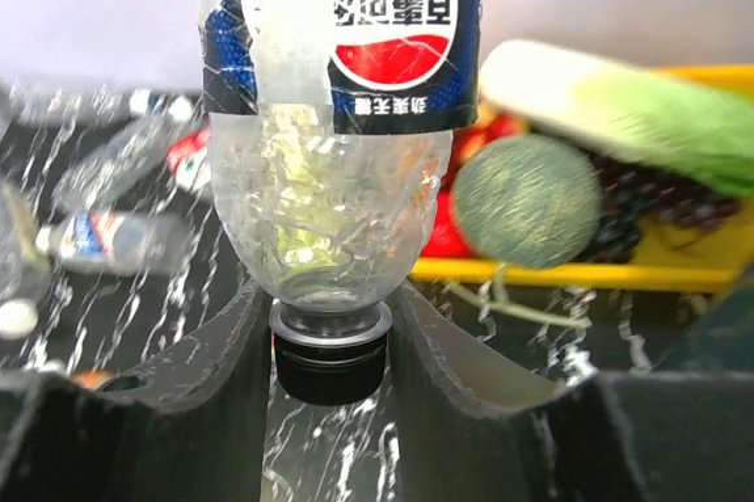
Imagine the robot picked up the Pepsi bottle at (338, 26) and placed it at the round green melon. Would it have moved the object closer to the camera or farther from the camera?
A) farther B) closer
A
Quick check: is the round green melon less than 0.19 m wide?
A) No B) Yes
B
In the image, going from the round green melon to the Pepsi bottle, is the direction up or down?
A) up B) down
A
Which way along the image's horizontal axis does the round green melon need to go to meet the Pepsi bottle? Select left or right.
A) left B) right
A
